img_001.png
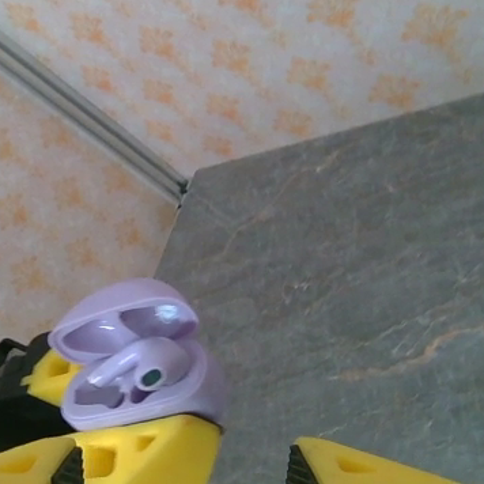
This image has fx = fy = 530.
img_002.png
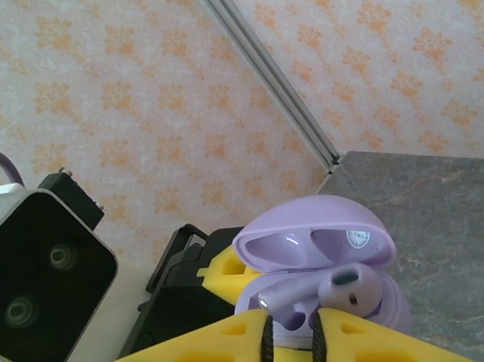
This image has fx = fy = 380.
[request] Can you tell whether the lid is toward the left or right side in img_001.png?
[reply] left
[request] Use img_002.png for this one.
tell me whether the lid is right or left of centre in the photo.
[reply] right
